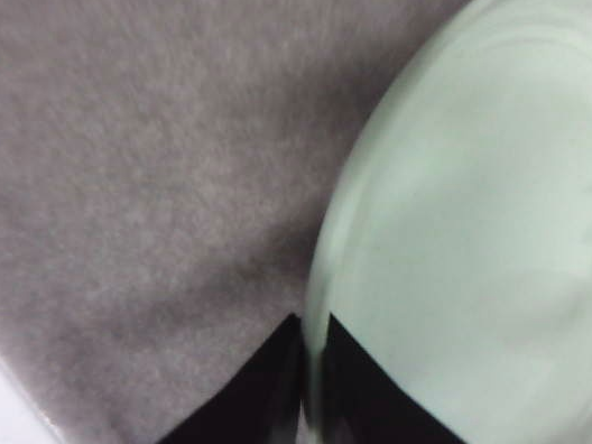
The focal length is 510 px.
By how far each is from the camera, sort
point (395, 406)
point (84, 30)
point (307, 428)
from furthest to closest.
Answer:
1. point (84, 30)
2. point (307, 428)
3. point (395, 406)

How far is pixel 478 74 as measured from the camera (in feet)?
0.452

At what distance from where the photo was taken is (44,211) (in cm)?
15.9

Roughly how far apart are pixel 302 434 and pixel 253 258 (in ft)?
0.234

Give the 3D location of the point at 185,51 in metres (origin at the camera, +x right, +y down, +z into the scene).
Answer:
(-0.035, -0.054, 0.159)

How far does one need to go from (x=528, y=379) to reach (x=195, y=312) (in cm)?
12.0

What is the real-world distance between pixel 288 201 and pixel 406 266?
5.0cm

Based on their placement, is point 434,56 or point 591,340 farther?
point 591,340

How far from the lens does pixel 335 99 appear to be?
0.172 m

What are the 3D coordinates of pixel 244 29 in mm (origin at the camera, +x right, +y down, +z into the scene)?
(-16, -61, 161)

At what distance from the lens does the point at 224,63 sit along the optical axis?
0.162 meters

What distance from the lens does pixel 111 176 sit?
6.38 inches

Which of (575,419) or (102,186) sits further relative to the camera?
(575,419)

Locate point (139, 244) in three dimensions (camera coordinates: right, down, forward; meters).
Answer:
(-0.052, 0.008, 0.169)

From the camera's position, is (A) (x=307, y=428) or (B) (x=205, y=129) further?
(B) (x=205, y=129)

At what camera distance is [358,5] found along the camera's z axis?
16.7cm

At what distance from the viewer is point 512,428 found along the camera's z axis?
7.08 inches

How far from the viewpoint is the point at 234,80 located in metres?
0.164

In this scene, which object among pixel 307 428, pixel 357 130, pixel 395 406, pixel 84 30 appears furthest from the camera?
pixel 357 130

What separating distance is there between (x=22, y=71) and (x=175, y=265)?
0.244 ft

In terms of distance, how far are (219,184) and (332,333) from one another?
7.7 centimetres

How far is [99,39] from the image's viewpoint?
0.153m

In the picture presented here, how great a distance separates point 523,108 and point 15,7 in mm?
151
